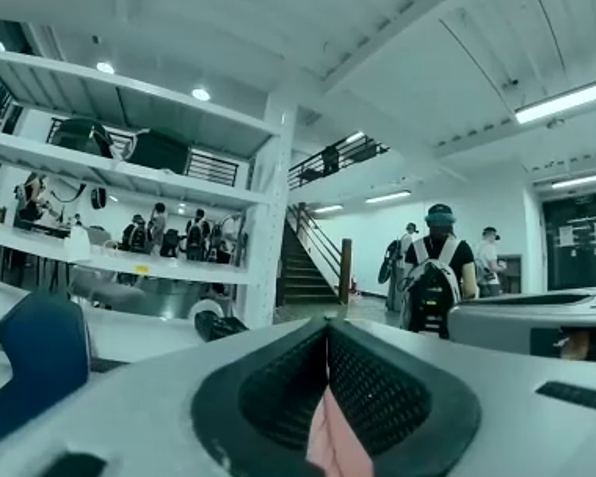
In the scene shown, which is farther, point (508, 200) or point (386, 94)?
point (508, 200)

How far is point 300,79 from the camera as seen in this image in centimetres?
190.6

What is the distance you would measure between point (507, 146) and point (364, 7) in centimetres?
246.9

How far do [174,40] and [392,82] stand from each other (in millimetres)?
2015

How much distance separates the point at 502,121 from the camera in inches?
76.99

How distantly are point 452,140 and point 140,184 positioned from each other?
135.05 inches

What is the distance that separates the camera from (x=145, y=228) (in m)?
3.694

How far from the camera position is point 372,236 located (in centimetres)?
446.4

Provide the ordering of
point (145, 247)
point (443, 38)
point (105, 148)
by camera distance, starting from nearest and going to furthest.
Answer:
1. point (105, 148)
2. point (443, 38)
3. point (145, 247)

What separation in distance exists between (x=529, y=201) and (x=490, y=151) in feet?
3.447

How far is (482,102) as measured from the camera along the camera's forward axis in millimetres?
1776

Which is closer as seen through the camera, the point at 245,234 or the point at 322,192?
the point at 245,234

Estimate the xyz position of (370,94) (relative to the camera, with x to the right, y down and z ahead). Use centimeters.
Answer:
(73.2, -146.0, 205.8)

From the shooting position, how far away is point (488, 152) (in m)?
2.418

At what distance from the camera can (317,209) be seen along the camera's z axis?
227.24 inches

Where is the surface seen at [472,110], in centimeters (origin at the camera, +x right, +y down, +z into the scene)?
(190.9, -135.7, 193.1)

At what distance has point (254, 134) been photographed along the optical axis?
4.373ft

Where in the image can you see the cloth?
(347,469)
